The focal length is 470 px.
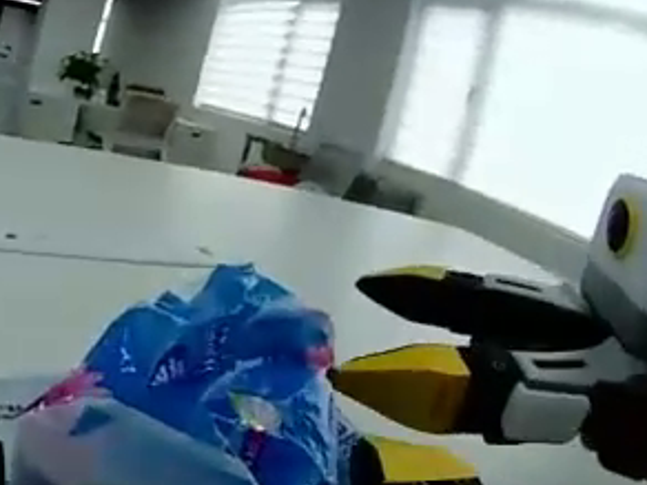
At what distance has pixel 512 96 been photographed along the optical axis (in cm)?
240.7

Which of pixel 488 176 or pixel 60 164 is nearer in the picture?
pixel 60 164

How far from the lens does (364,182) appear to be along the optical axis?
8.673 feet

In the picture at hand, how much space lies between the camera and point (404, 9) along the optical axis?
283.8 cm

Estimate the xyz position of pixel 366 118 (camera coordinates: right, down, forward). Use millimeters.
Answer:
(308, -803, 3026)

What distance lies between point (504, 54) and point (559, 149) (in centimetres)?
64.9

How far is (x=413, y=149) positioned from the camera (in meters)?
2.87

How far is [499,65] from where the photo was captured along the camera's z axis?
2.46 m

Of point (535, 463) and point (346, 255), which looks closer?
point (535, 463)

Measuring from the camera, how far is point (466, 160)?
8.552 ft

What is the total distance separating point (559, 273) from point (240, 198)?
74.73 inches

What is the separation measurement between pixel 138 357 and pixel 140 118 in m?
3.09

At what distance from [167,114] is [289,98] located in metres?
1.03

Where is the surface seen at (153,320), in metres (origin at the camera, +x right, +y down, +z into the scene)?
(-0.059, 0.028, 0.158)

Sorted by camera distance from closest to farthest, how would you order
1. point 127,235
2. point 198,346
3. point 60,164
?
point 198,346 < point 127,235 < point 60,164

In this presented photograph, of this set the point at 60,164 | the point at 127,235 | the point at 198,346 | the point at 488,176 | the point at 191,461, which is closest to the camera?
the point at 191,461

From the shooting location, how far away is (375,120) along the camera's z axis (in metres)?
2.98

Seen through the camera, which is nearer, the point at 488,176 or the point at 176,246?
the point at 176,246

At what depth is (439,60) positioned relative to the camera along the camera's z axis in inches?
107.96

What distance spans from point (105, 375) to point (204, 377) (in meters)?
0.03

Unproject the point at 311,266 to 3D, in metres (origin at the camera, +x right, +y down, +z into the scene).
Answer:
(-0.014, 0.029, 0.558)

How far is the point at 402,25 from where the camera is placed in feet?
9.34

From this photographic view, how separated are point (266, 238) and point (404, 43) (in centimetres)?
264.0
